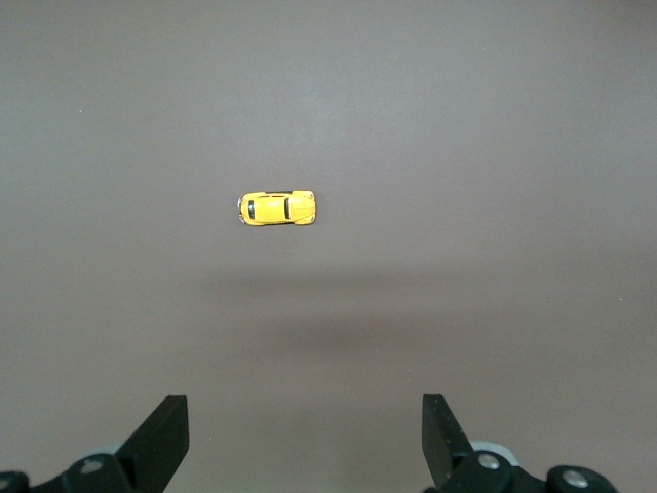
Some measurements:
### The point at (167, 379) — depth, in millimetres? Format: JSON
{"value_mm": 632}

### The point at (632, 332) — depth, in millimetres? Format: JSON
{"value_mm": 614}

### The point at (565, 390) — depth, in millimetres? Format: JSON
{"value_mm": 632}

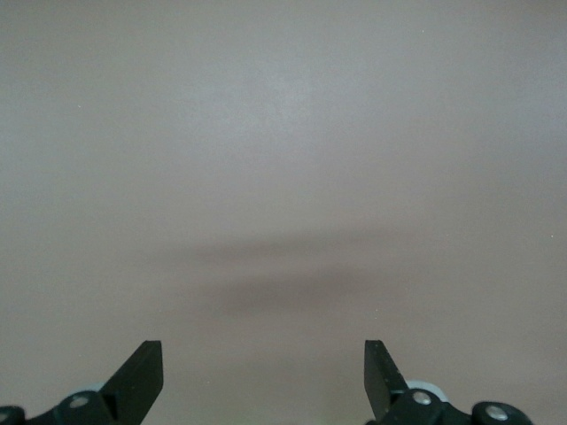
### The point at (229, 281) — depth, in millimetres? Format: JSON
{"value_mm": 613}

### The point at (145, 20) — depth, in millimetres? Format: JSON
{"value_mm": 537}

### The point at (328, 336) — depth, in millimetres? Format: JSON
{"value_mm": 635}

